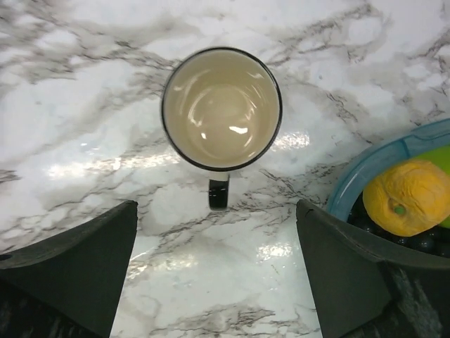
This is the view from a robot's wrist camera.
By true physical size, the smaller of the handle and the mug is the handle.
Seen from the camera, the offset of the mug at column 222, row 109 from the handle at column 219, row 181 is 0.1 centimeters to the right, 7.0 centimeters up and 7.0 centimeters forward.
